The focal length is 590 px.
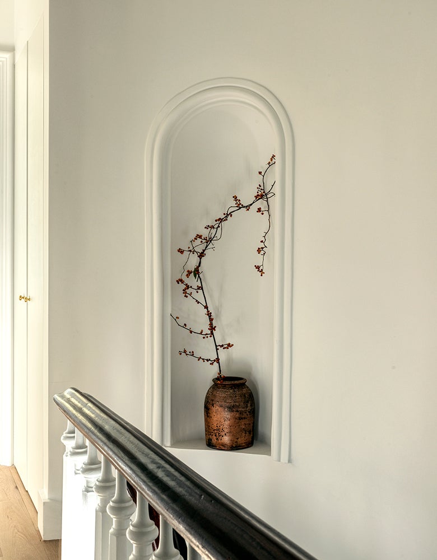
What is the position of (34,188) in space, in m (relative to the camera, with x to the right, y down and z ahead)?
(-1.05, -0.52, 3.36)

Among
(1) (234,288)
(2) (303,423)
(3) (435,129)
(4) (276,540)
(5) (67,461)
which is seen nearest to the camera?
(4) (276,540)

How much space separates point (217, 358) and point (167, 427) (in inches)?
17.4

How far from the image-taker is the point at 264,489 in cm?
286

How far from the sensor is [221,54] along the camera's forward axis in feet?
9.37

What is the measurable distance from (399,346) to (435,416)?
0.95ft

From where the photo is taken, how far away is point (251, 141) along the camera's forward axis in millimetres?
3139

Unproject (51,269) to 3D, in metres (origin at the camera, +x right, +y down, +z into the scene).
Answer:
(-0.84, -0.06, 2.96)

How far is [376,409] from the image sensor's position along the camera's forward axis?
238cm

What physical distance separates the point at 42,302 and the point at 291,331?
1319 millimetres

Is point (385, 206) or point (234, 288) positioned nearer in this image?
point (385, 206)

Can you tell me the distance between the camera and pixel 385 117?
7.68 ft

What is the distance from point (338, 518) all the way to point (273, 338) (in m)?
0.86

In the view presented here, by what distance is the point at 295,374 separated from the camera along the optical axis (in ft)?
8.91

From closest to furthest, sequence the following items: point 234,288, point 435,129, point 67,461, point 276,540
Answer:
1. point 276,540
2. point 67,461
3. point 435,129
4. point 234,288

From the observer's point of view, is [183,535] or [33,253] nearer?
[183,535]

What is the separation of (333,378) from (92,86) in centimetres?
186

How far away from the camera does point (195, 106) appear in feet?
9.68

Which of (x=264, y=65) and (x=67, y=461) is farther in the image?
(x=264, y=65)

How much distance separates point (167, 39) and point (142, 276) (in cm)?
120

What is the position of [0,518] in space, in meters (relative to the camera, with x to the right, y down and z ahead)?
(-1.18, 1.29, 3.17)

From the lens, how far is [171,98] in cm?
295

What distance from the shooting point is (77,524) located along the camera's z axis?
3.68 feet
